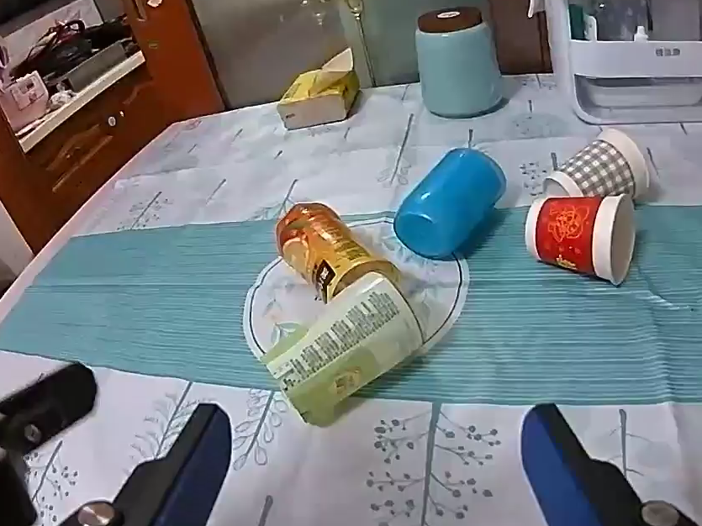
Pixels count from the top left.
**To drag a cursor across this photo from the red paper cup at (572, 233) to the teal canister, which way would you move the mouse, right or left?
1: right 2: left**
2

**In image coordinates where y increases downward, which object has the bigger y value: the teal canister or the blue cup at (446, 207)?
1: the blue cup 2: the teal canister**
1

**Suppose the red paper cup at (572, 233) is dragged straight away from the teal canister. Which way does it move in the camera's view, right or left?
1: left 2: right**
2

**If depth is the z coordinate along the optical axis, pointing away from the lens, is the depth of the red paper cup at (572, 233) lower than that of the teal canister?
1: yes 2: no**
1

